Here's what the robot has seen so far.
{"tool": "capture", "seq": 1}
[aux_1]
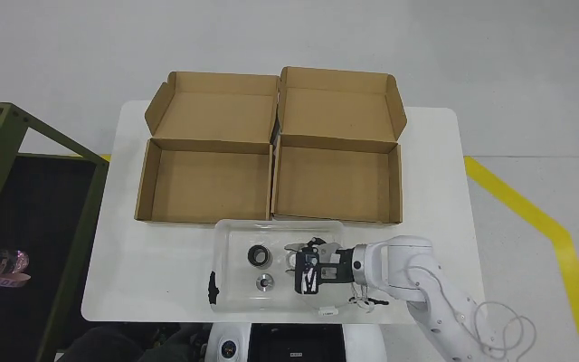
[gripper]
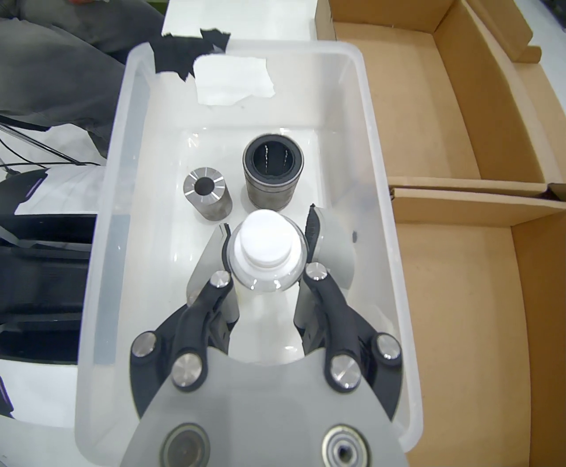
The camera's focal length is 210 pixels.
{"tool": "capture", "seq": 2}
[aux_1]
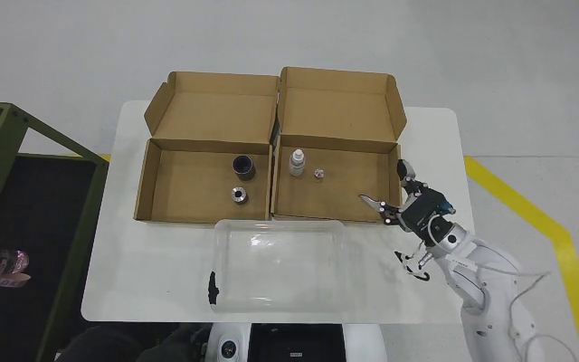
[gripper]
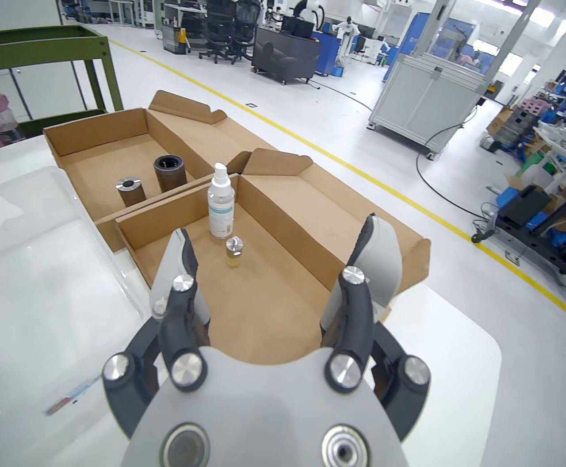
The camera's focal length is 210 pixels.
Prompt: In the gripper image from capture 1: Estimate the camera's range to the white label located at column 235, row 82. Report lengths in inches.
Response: 8.0

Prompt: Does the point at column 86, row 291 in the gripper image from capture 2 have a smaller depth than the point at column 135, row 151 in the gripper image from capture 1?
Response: No.

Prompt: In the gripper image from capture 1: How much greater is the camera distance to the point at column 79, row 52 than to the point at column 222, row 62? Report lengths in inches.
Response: 6.3

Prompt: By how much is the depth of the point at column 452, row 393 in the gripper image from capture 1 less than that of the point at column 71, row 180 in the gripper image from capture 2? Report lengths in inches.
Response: 8.1

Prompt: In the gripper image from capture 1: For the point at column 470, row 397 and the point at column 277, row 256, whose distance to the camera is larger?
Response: point at column 470, row 397

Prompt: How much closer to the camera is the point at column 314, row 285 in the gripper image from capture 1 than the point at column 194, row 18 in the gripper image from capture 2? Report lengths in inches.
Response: 143.3

